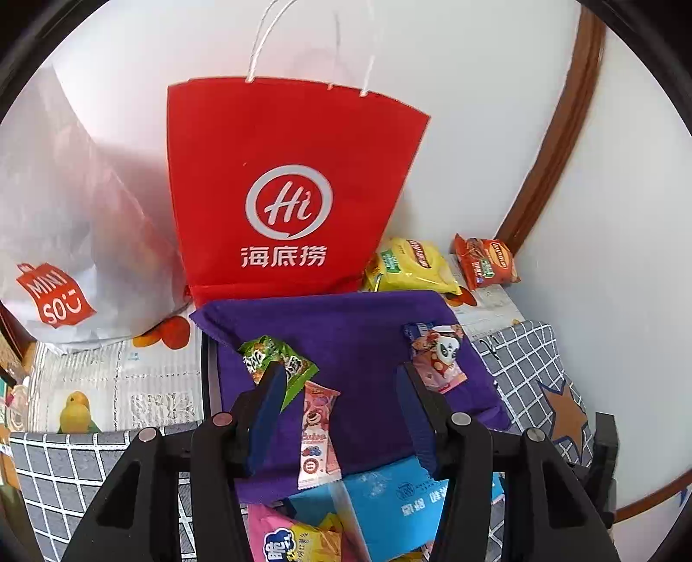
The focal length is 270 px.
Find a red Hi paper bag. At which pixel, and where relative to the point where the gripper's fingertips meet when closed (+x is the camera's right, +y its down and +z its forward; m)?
(285, 190), offset (-0.051, -0.136, 0.096)

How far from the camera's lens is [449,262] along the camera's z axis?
546 millimetres

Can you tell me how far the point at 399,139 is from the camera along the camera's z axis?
210 mm

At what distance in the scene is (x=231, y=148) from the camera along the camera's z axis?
0.581ft

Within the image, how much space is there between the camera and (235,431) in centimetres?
7.2

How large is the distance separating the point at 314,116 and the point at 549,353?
1.890 ft

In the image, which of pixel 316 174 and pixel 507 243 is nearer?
pixel 316 174

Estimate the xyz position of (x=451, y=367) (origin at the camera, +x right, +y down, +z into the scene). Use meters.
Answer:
(0.127, 0.078, 0.282)

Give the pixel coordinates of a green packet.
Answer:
(277, 359)

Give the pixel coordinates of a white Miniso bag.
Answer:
(64, 242)

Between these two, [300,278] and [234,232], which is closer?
[234,232]

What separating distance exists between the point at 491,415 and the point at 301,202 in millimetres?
323

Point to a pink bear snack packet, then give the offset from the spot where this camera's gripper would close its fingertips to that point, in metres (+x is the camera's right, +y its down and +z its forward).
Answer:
[317, 432], offset (-0.021, 0.082, 0.083)

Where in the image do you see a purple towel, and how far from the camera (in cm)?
(346, 328), 34.6 cm

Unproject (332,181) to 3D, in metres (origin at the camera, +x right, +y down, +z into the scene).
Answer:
(-0.008, -0.112, 0.232)

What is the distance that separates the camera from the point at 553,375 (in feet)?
1.25

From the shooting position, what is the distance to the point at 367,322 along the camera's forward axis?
0.36 meters

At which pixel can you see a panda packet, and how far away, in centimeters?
(440, 354), 28.4 centimeters

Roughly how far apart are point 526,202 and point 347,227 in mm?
528

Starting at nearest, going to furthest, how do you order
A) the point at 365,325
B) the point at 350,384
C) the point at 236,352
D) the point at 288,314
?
the point at 236,352 < the point at 350,384 < the point at 288,314 < the point at 365,325

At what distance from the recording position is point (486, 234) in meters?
0.59

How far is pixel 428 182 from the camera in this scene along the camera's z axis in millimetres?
428

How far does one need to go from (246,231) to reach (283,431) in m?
0.20
